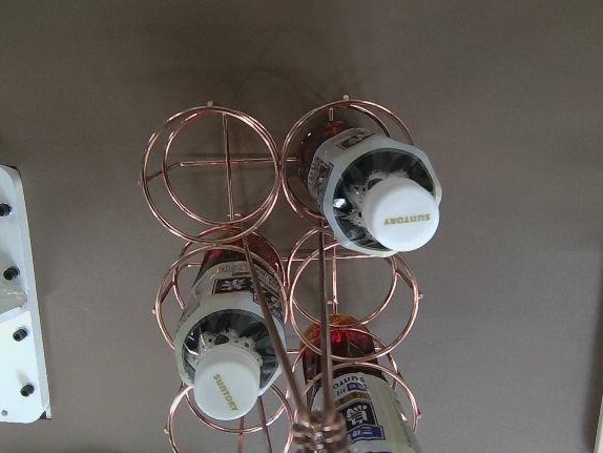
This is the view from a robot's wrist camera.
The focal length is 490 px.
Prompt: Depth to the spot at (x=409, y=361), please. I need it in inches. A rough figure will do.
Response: 18 inches

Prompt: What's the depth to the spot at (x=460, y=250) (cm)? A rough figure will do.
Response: 44 centimeters

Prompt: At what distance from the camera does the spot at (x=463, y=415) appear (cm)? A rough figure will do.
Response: 48 centimeters

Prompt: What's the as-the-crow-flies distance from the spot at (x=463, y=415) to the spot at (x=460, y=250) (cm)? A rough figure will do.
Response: 17 centimeters

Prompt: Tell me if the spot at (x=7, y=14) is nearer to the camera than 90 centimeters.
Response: yes

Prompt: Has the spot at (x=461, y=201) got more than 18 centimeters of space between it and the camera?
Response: yes

